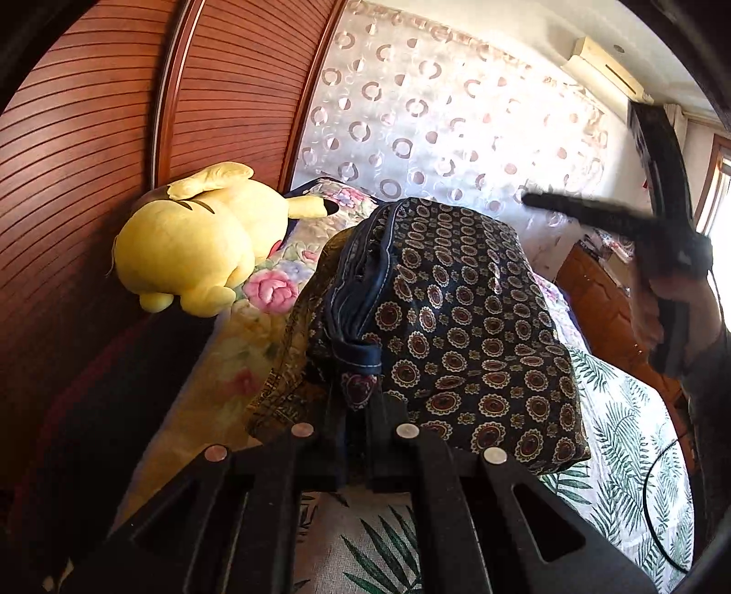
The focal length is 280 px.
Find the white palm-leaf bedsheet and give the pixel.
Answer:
(630, 411)

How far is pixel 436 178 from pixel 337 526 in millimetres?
1957

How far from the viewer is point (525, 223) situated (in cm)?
171.2

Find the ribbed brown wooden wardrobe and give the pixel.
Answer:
(82, 136)

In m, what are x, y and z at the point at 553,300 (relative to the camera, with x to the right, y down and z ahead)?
(0.960, -0.037, 1.149)

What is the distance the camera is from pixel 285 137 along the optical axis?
0.876 m

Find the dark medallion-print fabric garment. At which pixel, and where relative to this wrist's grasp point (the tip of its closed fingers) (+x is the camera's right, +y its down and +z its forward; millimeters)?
(457,320), offset (55, -28, 20)

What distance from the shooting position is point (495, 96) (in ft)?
4.209

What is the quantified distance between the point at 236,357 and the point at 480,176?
1.870 meters

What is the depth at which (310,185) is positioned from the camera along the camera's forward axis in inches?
44.82

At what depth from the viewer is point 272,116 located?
2.371 ft

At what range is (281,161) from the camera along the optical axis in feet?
3.086

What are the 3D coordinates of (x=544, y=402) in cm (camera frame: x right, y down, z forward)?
(8.6, 4.4, 10.5)

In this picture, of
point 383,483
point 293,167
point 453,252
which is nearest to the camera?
point 383,483

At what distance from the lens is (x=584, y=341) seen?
0.958 metres

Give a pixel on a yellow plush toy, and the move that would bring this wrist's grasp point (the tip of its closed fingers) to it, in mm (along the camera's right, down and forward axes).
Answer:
(197, 246), offset (-236, -124, 230)

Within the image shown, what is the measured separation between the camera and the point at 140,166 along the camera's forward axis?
369 millimetres

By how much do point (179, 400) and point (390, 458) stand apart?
387mm

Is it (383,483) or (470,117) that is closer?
(383,483)

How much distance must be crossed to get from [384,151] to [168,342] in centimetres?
176.2

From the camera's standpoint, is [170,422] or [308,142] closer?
[170,422]
